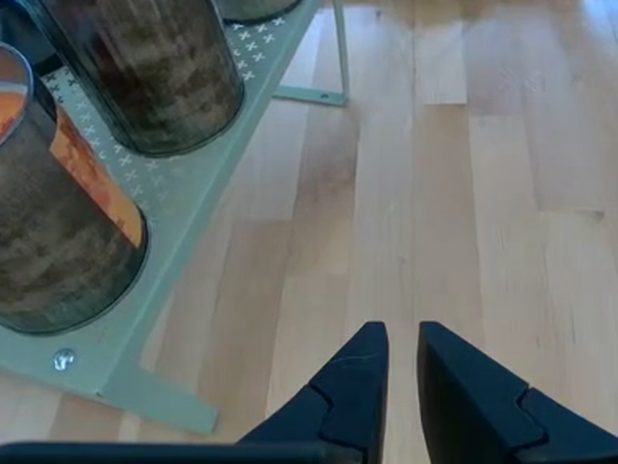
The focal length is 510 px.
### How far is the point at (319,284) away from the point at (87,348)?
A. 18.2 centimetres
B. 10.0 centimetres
A

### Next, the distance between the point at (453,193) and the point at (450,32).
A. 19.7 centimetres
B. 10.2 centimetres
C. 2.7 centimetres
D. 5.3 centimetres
A

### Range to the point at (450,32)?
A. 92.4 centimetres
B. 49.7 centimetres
B

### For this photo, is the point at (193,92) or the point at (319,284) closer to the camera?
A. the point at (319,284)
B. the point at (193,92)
B

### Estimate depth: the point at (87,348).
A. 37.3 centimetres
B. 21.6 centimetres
B

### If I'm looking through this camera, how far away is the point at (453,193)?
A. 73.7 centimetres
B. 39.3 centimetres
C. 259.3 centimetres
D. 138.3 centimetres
B

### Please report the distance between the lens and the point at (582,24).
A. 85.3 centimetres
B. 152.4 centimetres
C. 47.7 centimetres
C

